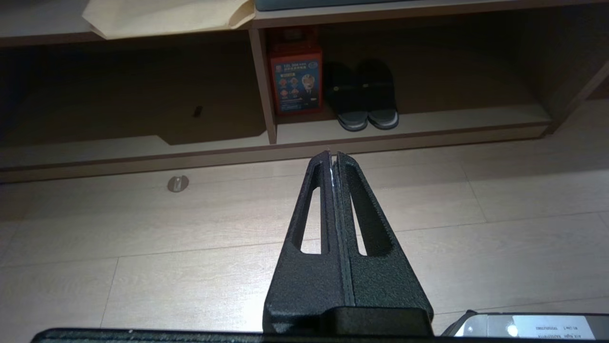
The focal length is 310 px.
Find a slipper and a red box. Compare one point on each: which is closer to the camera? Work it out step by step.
Slipper: at (341, 89), depth ≈ 90.2 cm
Red box: at (295, 55), depth ≈ 75.2 cm
Compare the depths: 75.2 < 90.2
Answer: red box
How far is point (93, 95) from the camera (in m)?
0.971
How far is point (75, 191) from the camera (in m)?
0.864
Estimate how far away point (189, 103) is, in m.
0.942
